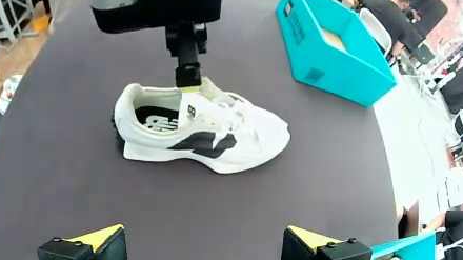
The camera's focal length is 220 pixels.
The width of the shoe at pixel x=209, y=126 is 12 centimeters.
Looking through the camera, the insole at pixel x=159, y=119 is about 34 centimeters away.
